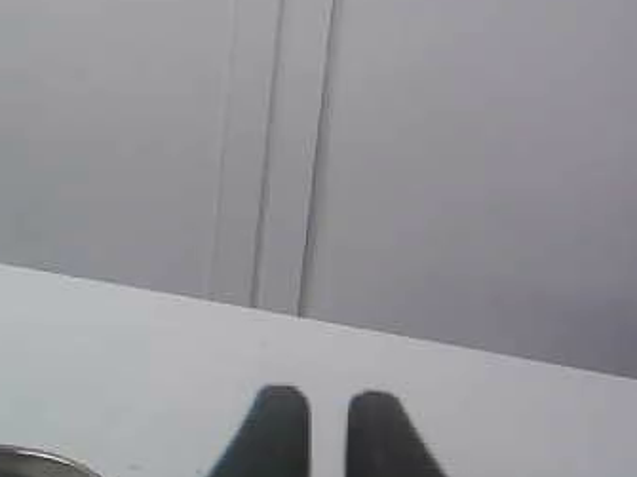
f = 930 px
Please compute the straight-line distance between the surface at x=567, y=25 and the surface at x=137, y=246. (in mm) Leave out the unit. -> 563
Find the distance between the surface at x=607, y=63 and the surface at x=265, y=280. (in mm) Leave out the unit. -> 466
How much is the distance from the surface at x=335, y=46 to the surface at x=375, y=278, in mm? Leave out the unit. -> 278
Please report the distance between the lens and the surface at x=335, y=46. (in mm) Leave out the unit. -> 1038
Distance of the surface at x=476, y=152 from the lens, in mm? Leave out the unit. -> 1054
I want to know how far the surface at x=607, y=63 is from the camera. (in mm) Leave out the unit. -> 1006
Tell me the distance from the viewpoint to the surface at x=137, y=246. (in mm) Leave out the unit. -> 1149
